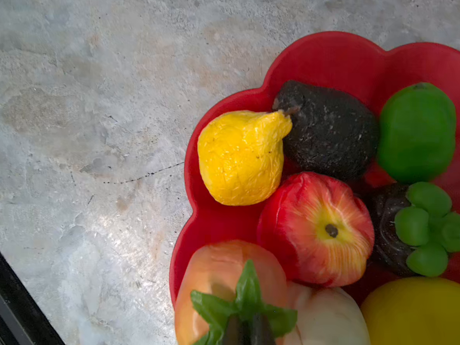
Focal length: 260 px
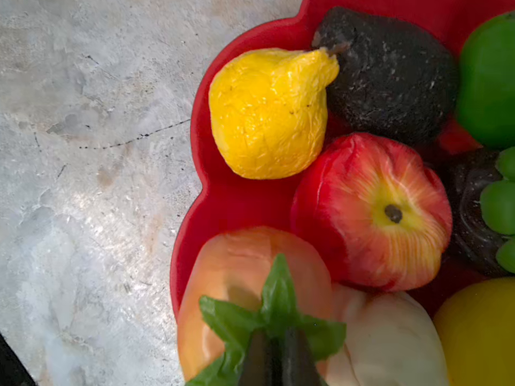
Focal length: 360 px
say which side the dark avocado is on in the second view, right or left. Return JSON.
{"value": "right"}
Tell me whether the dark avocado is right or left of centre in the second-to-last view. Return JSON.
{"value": "right"}
